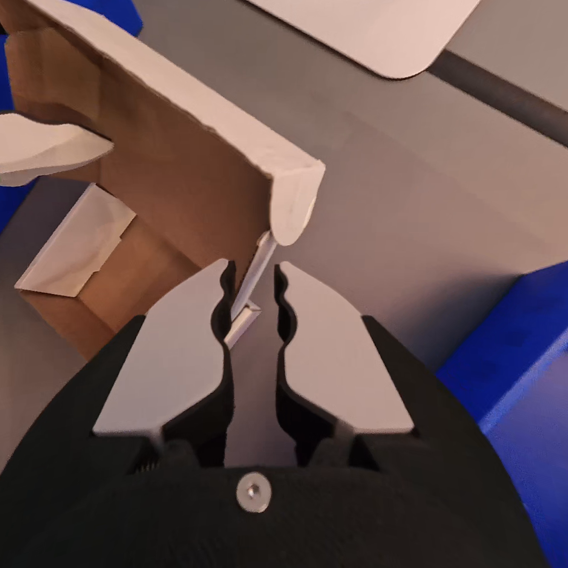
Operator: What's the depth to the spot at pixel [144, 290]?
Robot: About 246 millimetres from the camera.
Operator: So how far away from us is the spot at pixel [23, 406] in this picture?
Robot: I'd estimate 264 millimetres.
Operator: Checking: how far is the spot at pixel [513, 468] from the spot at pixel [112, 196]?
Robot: 351 millimetres or so.
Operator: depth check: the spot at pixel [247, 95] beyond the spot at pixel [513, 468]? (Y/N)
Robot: Y
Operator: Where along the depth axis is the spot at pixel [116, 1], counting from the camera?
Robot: Roughly 247 millimetres from the viewpoint.
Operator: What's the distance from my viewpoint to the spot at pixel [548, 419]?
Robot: 227 millimetres from the camera.
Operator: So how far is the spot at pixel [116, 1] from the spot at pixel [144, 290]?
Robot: Close to 250 millimetres.
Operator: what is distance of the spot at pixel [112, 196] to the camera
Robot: 226 millimetres or so.
